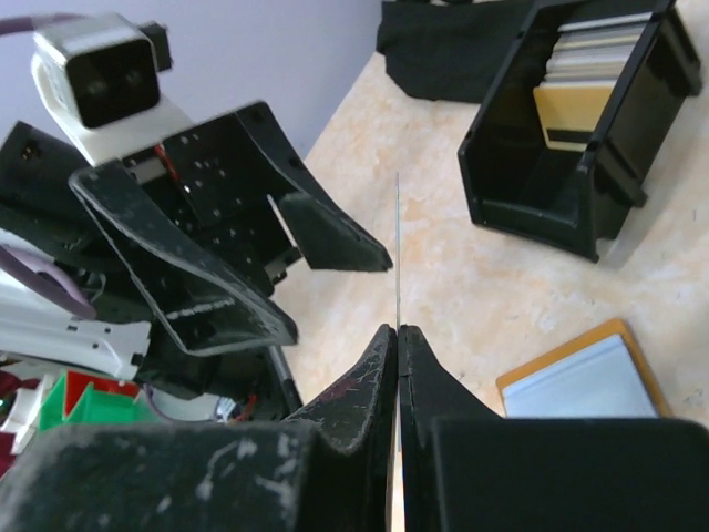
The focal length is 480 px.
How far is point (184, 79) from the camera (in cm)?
67.0
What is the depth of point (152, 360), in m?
0.495
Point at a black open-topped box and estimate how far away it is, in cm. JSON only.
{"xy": [556, 196], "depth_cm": 39.0}
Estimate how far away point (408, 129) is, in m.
0.586
